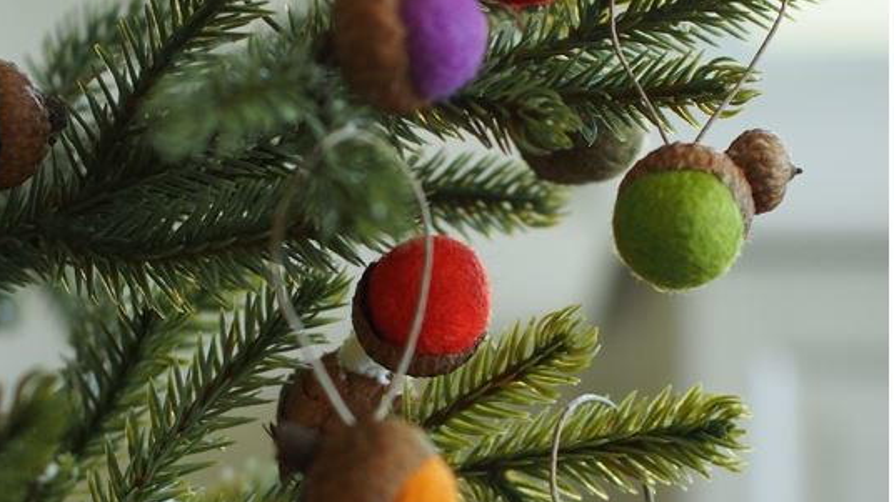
- I'd like the distance from the camera to the yellow-green felted acorn at <694, 207>.
- I'd estimate 36.2cm.
- Which of the purple felted acorn at <407, 34> and the spot at pixel <621, 120> is at the greater distance from the camera?
- The farther one is the spot at pixel <621, 120>.
- What's the camera's distance to the spot at pixel <674, 436>?
- The spot at pixel <674, 436> sits about 41.0cm away.
- What's the distance from my viewpoint to the spot at pixel <241, 90>?
- Roughly 32.2cm.
- So how far away from us is the spot at pixel <634, 244> in this picture?
- 36.8cm or so.
